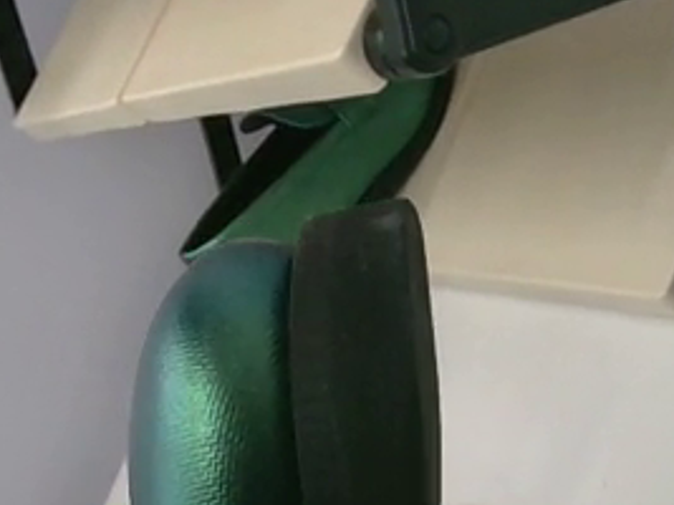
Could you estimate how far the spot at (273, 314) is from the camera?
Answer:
0.074 m
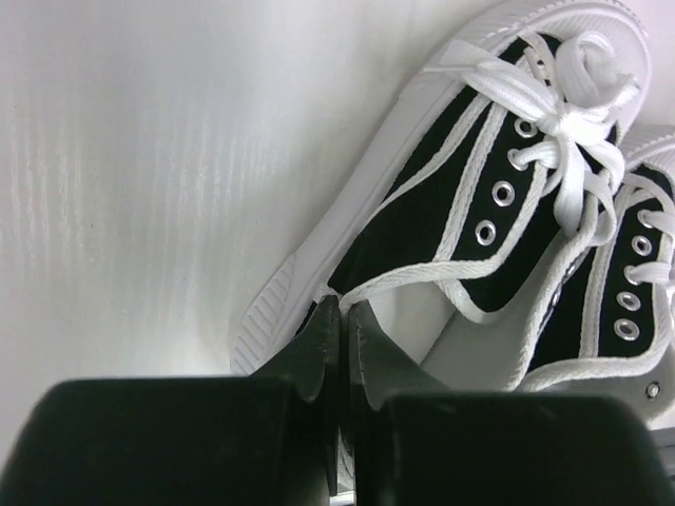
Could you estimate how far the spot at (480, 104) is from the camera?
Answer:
0.148 m
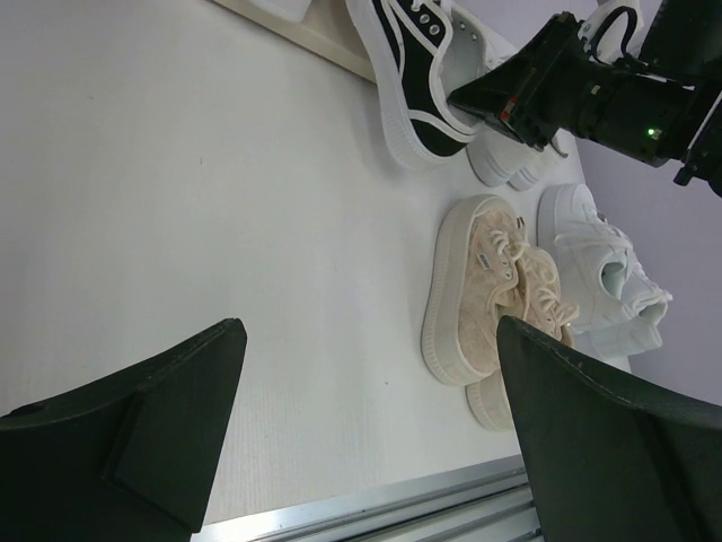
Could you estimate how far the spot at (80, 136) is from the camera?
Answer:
0.309 m
